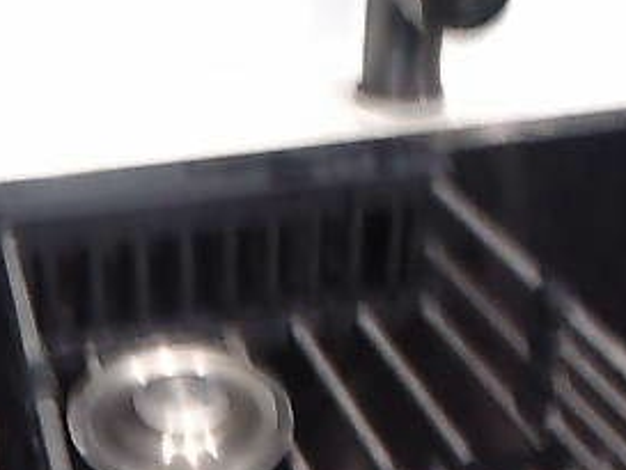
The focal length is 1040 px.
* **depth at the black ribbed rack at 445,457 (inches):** 17.2
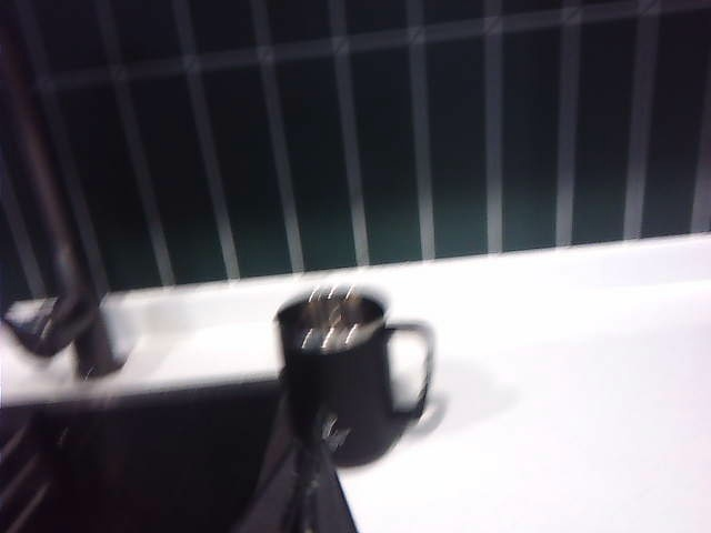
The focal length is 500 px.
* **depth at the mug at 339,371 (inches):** 12.8
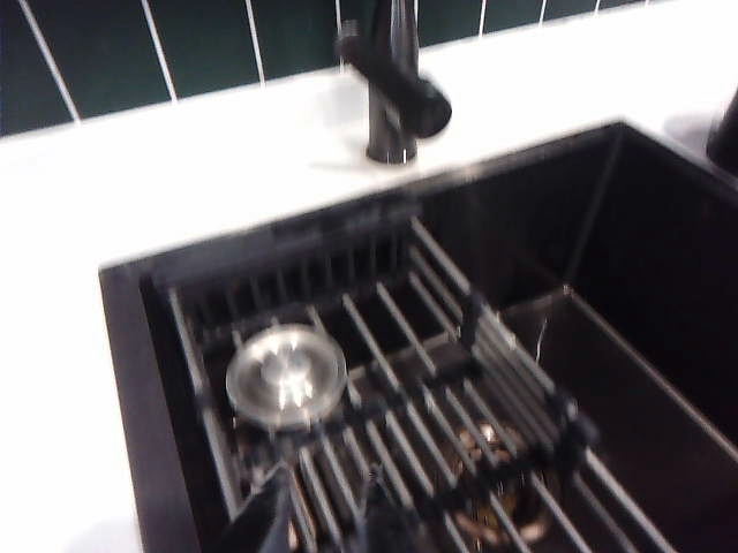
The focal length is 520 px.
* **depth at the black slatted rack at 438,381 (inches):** 15.3
